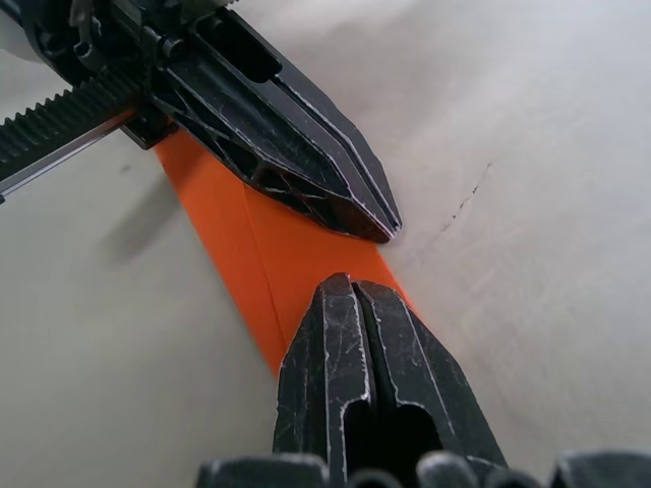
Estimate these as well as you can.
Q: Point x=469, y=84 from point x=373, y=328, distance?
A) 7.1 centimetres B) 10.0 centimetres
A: B)
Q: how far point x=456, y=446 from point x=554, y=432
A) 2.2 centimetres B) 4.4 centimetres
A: B)
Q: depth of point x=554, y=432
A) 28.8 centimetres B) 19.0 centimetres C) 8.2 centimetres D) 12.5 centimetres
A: C)
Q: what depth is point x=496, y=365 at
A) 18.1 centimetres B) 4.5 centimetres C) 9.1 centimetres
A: C)
